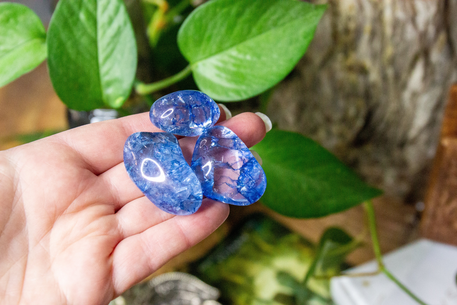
Q: How much jaw opening does the blue tumbled stone located at column 162, row 172 require?
A: 2.3 cm
Q: What would a ruler say the blue tumbled stone located at column 162, row 172 is, lengthwise?
A. 8.7 cm
B. 4.1 cm
A: B
Q: Tell me which of the blue tumbled stone located at column 162, row 172 and the green leaf located at column 307, row 178 sits nearer to the lens.
A. the green leaf
B. the blue tumbled stone
A: B
